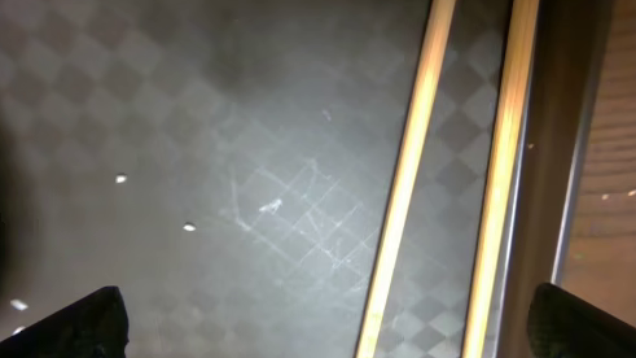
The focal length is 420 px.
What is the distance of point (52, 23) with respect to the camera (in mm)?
138

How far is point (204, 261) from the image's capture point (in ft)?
0.583

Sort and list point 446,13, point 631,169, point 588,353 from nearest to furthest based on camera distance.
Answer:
point 588,353 < point 446,13 < point 631,169

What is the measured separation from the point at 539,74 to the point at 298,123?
84 millimetres

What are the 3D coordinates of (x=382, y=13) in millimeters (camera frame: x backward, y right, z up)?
(-133, 21, 53)

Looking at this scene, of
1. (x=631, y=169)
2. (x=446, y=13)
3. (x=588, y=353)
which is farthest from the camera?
(x=631, y=169)

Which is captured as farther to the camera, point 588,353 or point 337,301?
point 337,301

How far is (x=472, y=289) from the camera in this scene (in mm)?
178

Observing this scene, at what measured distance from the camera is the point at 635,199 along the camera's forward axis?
0.159 m

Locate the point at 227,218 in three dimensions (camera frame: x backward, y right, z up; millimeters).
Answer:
(-168, -36, -16)

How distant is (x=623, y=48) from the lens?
135 mm

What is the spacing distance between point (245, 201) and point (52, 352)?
97 mm

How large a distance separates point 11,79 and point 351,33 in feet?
0.399

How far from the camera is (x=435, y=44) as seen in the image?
13.6 centimetres

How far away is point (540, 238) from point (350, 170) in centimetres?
8.1

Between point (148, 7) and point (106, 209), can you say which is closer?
point (148, 7)

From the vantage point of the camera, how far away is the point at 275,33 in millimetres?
137

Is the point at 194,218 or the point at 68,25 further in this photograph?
the point at 194,218

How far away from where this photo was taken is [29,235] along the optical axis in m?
0.176

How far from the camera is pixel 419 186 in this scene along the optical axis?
15.9 centimetres

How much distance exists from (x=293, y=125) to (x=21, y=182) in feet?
0.366

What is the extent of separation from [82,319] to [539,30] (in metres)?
0.149

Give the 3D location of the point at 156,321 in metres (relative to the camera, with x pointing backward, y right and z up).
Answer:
(-0.194, -0.074, -0.065)
